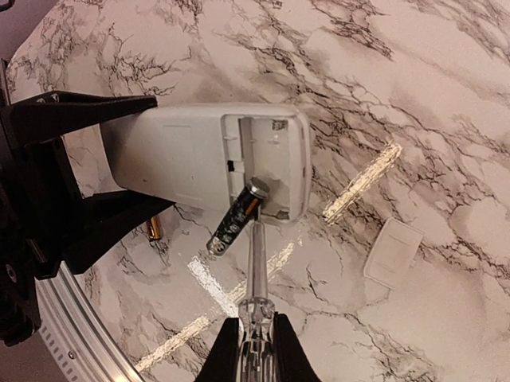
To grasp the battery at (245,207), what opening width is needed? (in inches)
Maybe 0.4in.
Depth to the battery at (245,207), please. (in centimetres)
Its depth is about 12.2cm.
